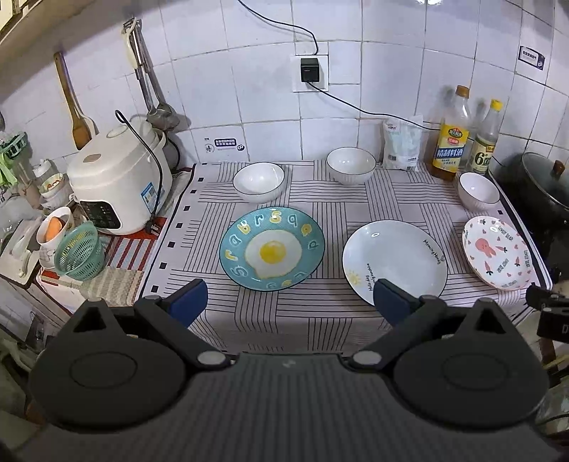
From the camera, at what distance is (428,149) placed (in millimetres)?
666

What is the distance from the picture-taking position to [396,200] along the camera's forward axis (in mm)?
596

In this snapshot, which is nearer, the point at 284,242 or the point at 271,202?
the point at 284,242

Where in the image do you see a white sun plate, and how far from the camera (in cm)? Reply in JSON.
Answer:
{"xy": [395, 262], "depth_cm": 47.0}

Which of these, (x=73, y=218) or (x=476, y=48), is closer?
(x=476, y=48)

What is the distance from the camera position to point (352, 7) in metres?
0.41

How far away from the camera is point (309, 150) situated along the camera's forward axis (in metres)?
0.71

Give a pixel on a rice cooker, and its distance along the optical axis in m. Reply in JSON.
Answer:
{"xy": [117, 185], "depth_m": 0.471}

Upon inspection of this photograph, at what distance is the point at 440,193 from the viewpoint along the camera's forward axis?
60.2 cm

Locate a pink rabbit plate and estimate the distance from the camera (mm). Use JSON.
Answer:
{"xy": [498, 252], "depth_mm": 453}

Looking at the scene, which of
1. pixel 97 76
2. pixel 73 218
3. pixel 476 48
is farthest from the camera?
pixel 73 218

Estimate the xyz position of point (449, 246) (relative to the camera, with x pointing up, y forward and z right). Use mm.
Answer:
(-50, 495, 349)

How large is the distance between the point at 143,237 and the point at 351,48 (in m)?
0.66

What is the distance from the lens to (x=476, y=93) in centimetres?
51.0

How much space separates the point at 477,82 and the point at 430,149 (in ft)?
0.81

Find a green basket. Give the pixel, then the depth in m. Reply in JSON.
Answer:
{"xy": [80, 254], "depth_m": 0.521}

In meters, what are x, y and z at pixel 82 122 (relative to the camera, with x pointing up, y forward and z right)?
(0.318, 0.606, -0.647)

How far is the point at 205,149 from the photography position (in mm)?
721

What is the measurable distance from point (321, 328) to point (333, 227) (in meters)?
0.21

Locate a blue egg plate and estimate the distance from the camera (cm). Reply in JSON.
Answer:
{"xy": [272, 248], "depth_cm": 53.1}

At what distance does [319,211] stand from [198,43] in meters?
0.49

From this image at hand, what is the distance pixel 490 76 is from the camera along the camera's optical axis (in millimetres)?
463
